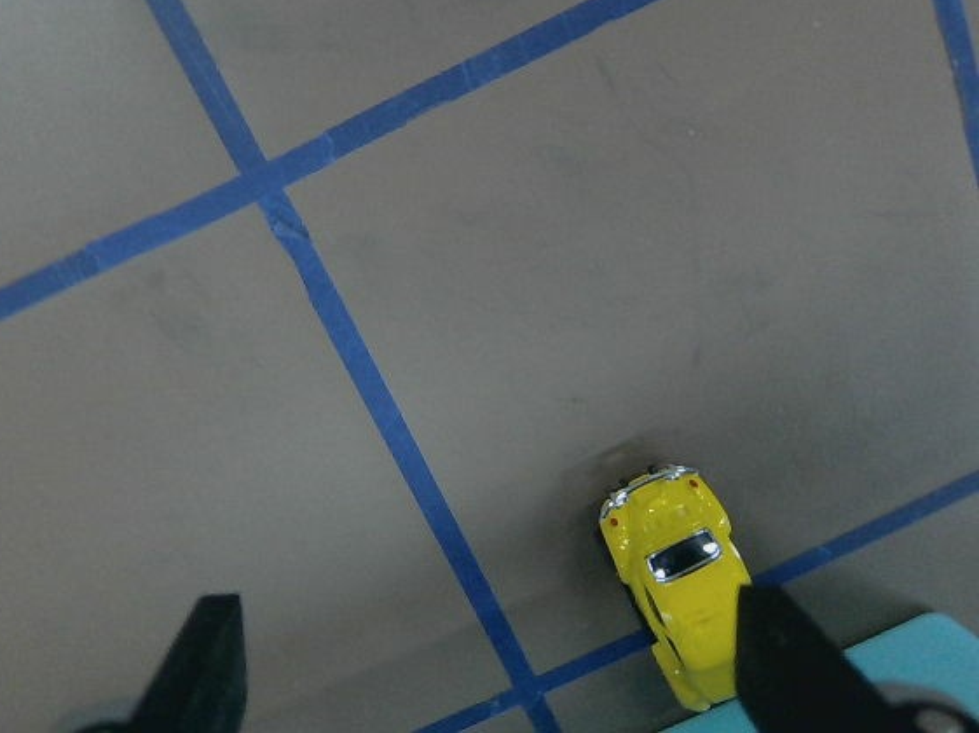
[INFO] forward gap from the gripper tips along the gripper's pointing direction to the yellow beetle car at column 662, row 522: 105 millimetres
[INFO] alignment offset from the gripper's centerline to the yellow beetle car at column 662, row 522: right 66 millimetres, down 20 millimetres
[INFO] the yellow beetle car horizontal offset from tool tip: right 66 millimetres
